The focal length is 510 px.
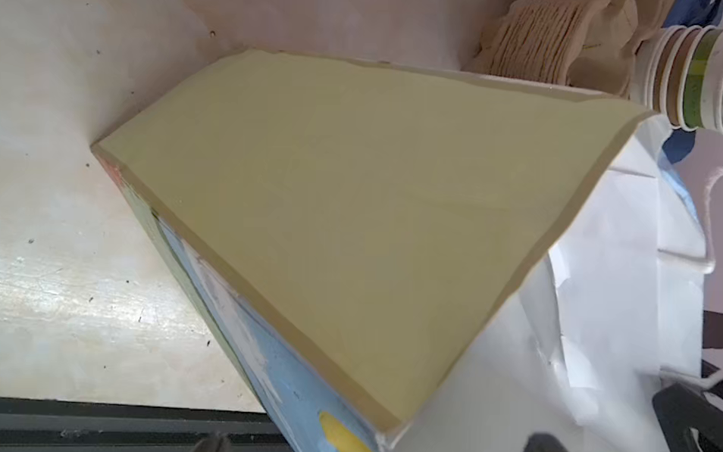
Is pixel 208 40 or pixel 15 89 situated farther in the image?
pixel 208 40

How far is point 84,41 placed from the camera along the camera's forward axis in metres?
0.270

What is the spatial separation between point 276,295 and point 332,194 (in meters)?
0.039

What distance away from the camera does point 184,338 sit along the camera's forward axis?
1.192ft

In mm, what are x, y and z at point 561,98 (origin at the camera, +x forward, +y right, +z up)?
(160, 65, 39)

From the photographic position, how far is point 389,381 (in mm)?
116

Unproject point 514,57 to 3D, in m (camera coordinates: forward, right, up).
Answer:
(0.396, 0.123, 0.127)

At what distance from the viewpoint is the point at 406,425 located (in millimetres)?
108

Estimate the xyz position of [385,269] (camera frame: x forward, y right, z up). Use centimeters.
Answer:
(14.0, 0.7, -1.0)

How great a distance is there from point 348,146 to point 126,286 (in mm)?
211

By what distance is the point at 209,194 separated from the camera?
0.652 feet

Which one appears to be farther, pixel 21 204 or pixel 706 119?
pixel 706 119

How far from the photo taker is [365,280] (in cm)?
14.0

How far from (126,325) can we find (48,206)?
0.088 metres

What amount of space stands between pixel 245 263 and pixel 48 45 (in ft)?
0.618

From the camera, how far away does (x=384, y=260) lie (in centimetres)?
14.2

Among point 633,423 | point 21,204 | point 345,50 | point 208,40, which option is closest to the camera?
point 633,423

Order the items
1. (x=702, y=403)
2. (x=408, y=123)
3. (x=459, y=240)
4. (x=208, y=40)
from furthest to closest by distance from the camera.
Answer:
(x=208, y=40) → (x=702, y=403) → (x=408, y=123) → (x=459, y=240)

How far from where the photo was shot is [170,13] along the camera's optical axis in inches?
11.50

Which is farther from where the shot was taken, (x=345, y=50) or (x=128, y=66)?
(x=345, y=50)

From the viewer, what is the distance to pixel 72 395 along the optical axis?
327mm

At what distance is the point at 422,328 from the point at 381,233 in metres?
0.034

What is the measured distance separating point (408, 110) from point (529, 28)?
0.864 ft
